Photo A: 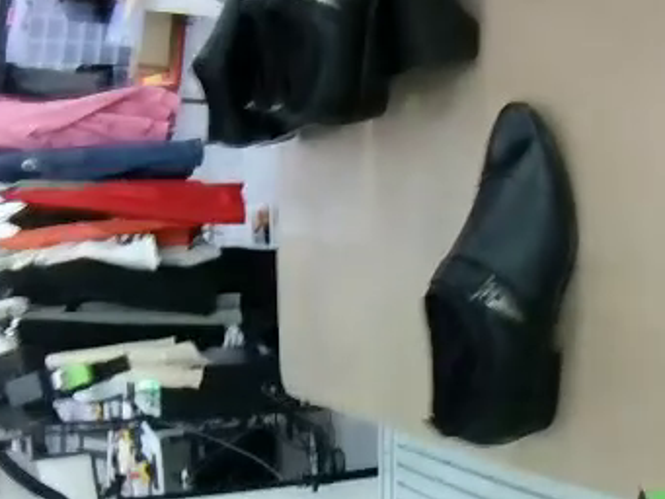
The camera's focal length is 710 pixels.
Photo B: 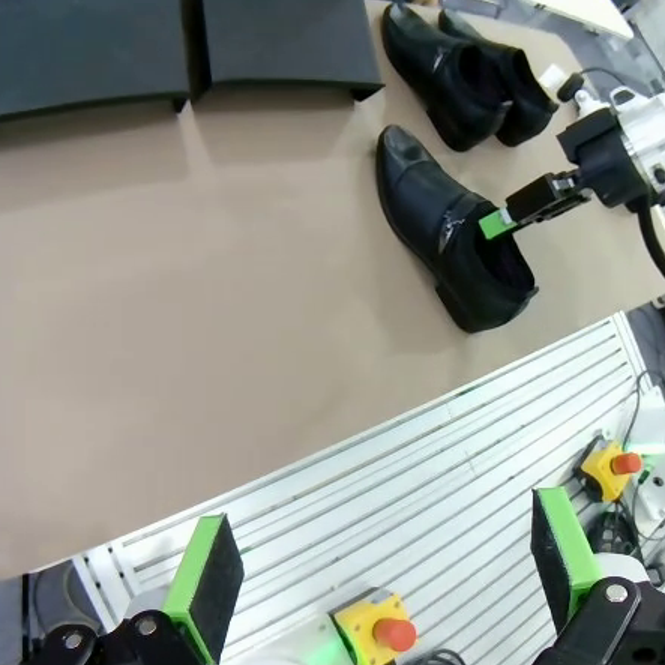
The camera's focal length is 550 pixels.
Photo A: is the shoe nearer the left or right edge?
right
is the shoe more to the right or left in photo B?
right
